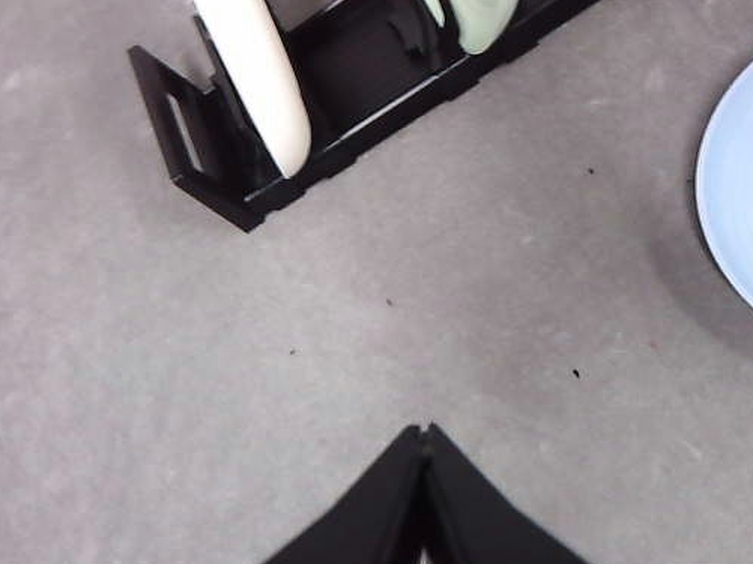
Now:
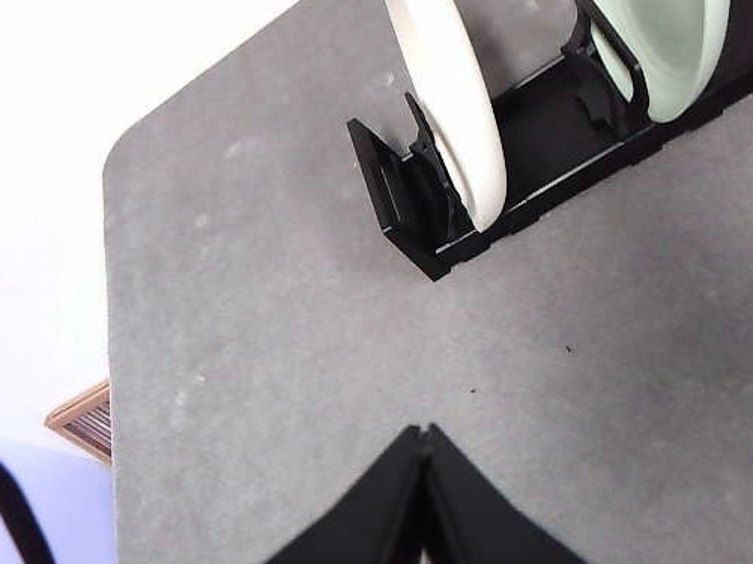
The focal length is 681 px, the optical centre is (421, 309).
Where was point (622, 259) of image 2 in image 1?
[441, 204]
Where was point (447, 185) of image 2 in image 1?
[251, 124]
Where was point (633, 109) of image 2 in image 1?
[444, 38]
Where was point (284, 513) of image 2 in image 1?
[92, 499]
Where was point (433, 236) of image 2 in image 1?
[241, 183]
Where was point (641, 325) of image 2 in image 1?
[459, 274]
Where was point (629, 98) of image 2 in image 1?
[441, 26]
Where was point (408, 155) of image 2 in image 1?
[210, 88]
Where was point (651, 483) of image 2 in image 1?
[470, 438]
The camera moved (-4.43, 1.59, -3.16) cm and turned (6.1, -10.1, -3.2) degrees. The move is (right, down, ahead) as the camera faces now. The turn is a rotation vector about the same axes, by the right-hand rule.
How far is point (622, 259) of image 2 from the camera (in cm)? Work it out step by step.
In image 1: (441, 204)
Lens distortion: small
Without the rotation = (441, 204) rotated by (-6.1, 10.1, 3.2) degrees = (566, 281)
Parallax in x = 566 - 622 = -56 px
Pixels from centre = 566 - 421 = 145 px
Depth = (focal length * move right - pixels from centre * move ahead) / parallax = (681 * (-4.43) - 145 * (-3.16)) / (-56) = (-3016.83 - (-458.2)) / (-56) = -2558.63 / (-56) = 45.7 cm
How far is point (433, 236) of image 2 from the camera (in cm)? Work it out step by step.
In image 1: (241, 183)
Lens distortion: small
Without the rotation = (241, 183) rotated by (-6.1, 10.1, 3.2) degrees = (372, 253)
Parallax in x = 372 - 433 = -61 px
Pixels from centre = 372 - 421 = -49 px
Depth = (focal length * move right - pixels from centre * move ahead) / parallax = (681 * (-4.43) - (-49) * (-3.16)) / (-61) = (-3016.83 - 154.84) / (-61) = -3171.67 / (-61) = 52.0 cm
